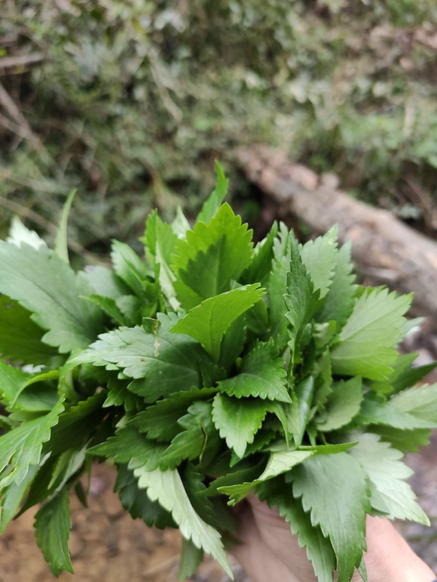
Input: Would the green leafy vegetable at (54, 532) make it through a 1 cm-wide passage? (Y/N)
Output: N
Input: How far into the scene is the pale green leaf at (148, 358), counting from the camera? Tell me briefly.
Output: From the lens, the pale green leaf at (148, 358) is about 29.3 cm away.
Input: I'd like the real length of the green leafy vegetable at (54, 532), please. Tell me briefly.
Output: Lengthwise, the green leafy vegetable at (54, 532) comes in at around 5.0 cm.
